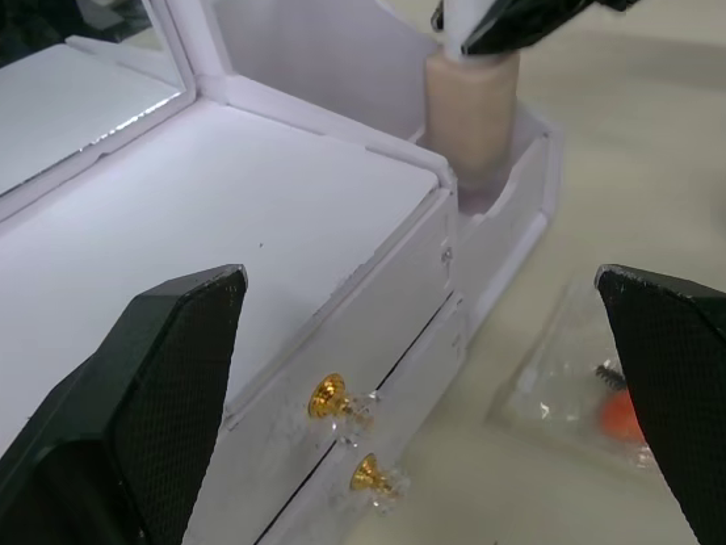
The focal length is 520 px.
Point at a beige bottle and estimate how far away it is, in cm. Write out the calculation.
Location: (475, 110)
Endpoints: (426, 63), (517, 63)
Apparent size = 517 - 426 = 91 px
Physical size ≈ 4.1 cm
Depth = focal length · physical size / apparent size = 520 · 4.1 / 91 = 23.4 cm
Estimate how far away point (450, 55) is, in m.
0.231
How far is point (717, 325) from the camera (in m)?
0.068
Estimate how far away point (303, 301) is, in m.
0.142
